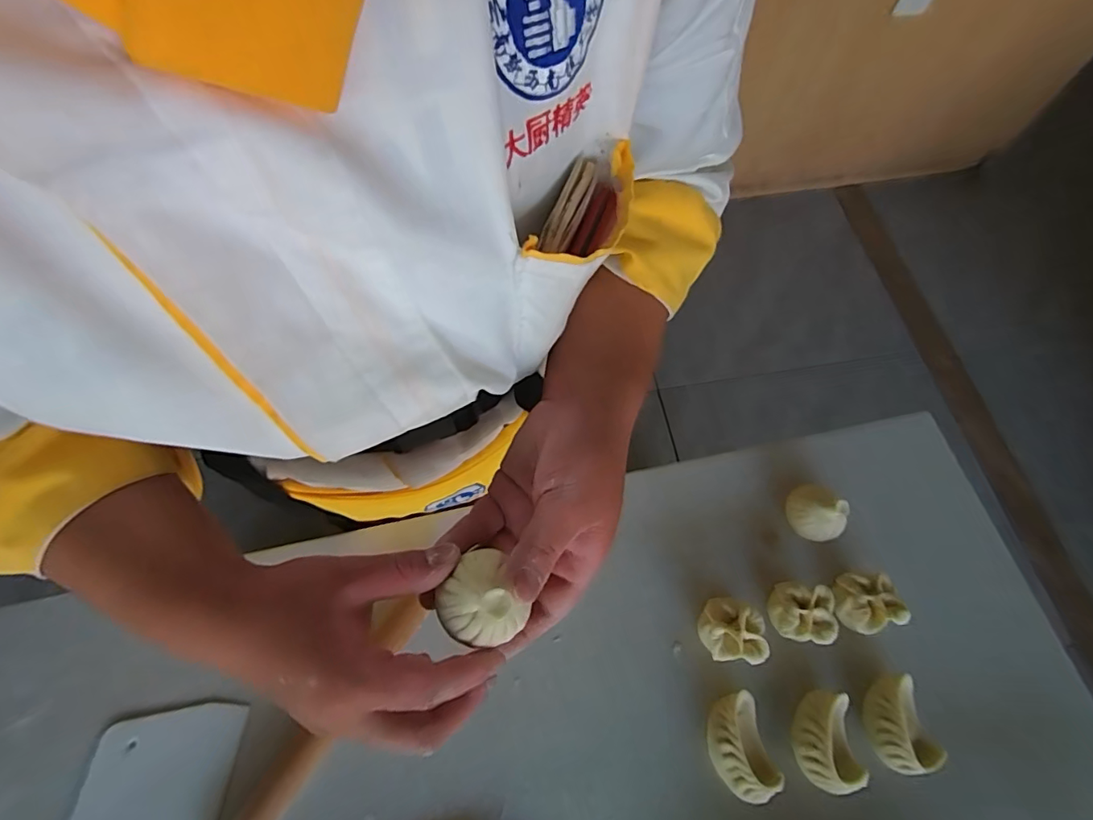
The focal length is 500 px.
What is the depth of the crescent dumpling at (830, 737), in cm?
37.7
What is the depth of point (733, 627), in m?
0.383
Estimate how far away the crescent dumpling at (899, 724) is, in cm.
38.4
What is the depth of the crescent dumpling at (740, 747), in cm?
37.7
